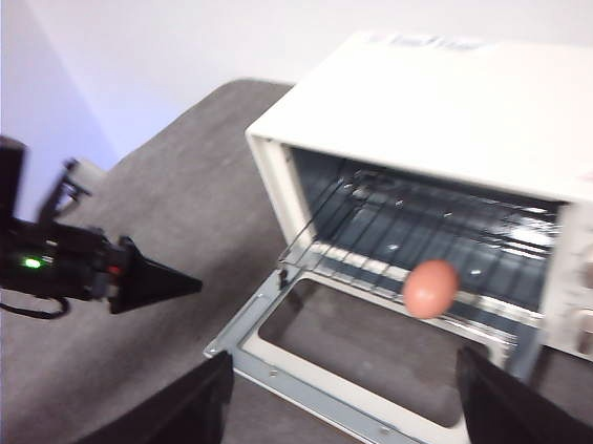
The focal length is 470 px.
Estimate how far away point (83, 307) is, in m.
0.611
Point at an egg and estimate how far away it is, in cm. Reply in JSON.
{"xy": [432, 282], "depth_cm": 42.8}
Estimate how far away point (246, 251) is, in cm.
63.4
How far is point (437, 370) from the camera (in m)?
0.468
